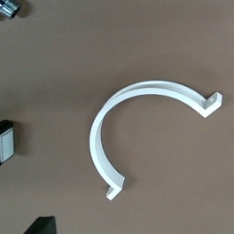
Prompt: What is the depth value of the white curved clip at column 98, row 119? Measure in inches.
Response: Somewhere near 16.3 in.

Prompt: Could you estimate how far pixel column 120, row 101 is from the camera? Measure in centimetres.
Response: Pixel column 120, row 101 sits about 42.1 cm away.

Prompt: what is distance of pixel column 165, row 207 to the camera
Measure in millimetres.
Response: Somewhere near 480 mm.

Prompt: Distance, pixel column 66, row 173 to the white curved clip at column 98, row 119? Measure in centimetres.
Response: I get 11.1 cm.

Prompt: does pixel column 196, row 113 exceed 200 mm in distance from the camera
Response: yes

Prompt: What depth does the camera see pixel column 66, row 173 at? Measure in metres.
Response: Its depth is about 0.486 m.

